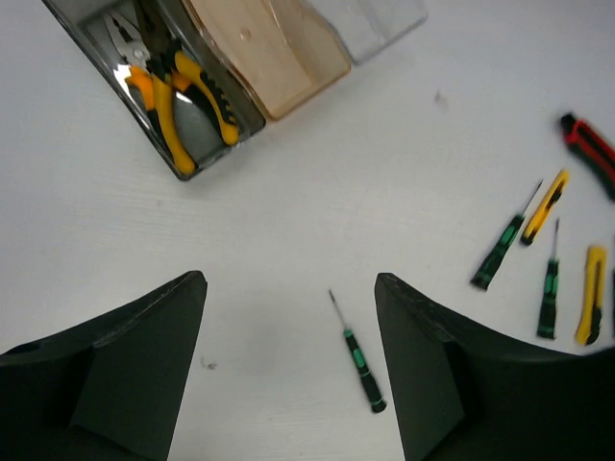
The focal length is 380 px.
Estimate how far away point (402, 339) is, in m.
0.111
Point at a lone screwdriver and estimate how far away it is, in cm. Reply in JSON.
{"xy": [357, 356], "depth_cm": 38.9}
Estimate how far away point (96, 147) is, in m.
0.315
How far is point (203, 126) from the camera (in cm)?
33.2
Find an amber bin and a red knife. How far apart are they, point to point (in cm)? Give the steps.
Amber bin: at (279, 58), depth ≈ 33.3 cm
Red knife: at (589, 144), depth ≈ 41.9 cm
Offset across the image ≈ 34.9 cm
Depth offset = 41.9 - 33.3 = 8.6 cm
Total distance = √(offset across the image² + depth offset²) = √(34.9² + 8.6²) = 35.9 cm
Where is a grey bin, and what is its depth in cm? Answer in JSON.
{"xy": [186, 173], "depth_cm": 28.4}
